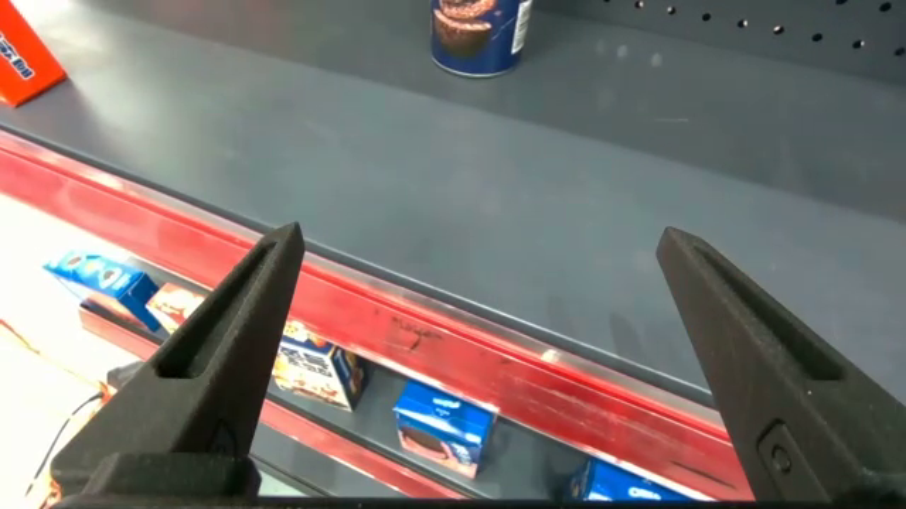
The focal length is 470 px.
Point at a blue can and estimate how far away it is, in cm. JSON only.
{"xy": [479, 27], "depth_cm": 31.1}
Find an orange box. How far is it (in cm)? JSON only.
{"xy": [33, 71], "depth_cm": 30.8}
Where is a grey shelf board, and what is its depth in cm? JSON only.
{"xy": [501, 185], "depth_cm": 27.6}
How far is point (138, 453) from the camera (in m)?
0.06
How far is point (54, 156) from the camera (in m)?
0.28
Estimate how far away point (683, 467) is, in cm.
21.2
